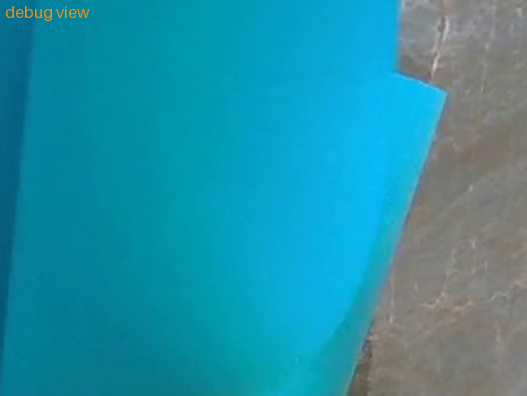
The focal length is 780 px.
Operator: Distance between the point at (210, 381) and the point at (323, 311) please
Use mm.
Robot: 21 millimetres
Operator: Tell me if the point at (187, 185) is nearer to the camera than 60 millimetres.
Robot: no
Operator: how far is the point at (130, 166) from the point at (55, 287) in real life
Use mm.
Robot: 13 millimetres
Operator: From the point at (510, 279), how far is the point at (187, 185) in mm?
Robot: 89 millimetres
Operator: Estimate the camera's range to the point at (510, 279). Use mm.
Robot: 146 millimetres
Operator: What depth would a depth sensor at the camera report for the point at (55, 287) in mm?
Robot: 68 millimetres
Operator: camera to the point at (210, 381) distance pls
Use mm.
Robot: 83 millimetres
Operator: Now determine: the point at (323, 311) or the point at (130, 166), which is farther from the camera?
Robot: the point at (323, 311)
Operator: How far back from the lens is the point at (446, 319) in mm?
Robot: 132 millimetres
